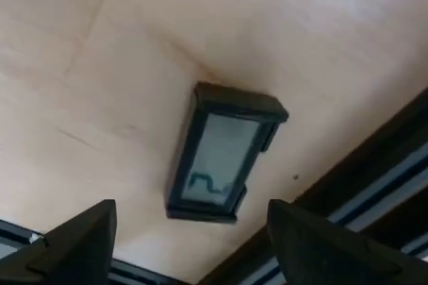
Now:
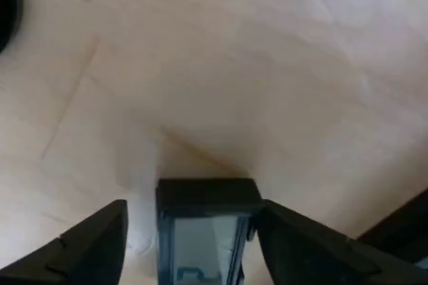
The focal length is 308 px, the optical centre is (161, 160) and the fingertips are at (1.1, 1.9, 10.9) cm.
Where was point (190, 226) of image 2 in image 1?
[219, 128]
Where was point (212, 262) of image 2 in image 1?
[224, 173]
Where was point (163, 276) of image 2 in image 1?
[177, 181]
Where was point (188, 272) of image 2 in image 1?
[199, 178]
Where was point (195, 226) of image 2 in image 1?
[222, 130]
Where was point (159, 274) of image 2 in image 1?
[174, 178]
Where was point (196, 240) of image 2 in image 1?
[218, 145]
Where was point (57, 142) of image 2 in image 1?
[81, 59]
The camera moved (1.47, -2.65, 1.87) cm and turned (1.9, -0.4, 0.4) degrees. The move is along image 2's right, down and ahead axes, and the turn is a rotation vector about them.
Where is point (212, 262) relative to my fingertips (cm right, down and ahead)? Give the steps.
Match in image 1: (224, 173)
Lens distortion: small
Corrected for the turn = (224, 173) rotated by (-1.9, 0.4, -0.4) degrees = (226, 183)
Parallax in y = 183 - 262 = -79 px
Pixels from centre = 183 - 160 = 23 px
Depth = (focal length · move down - pixels from centre · move ahead) / parallax = (308 · (-2.65) - 23 · 1.87) / (-79) = (-816.2 - 43.01) / (-79) = -859.21 / (-79) = 10.9 cm
Right of the camera = (x - centre x) · depth / focal length = (212 - 161) · 10.9 / 308 = 1.8 cm
Down from the camera = (y - centre y) · depth / focal length = (262 - 160) · 10.9 / 308 = 3.6 cm
Offset = (right, down, depth) - fingertips = (1.8, 3.6, 10.9) - (1.1, 1.9, 10.9) = (0.7, 1.7, 0.0) cm
Would the fingertips close on that exact spot? maybe
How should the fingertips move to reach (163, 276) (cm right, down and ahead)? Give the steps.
Match in image 1: (177, 181)
Lens distortion: small
Corrected for the turn = (177, 181) rotated by (-1.9, 0.4, -0.4) degrees = (179, 191)
Parallax in y = 191 - 276 = -85 px
Pixels from centre = 191 - 160 = 31 px
Depth = (focal length · move down - pixels from centre · move ahead) / parallax = (308 · (-2.65) - 31 · 1.87) / (-85) = (-816.2 - 57.97) / (-85) = -874.17 / (-85) = 10.3 cm
Right of the camera = (x - centre x) · depth / focal length = (163 - 161) · 10.3 / 308 = 0.1 cm
Down from the camera = (y - centre y) · depth / focal length = (276 - 160) · 10.3 / 308 = 3.9 cm
Offset = (right, down, depth) - fingertips = (0.1, 3.9, 10.3) - (1.1, 1.9, 10.9) = (-1.0, 2.0, -0.6) cm
Would the fingertips close on that exact spot? maybe
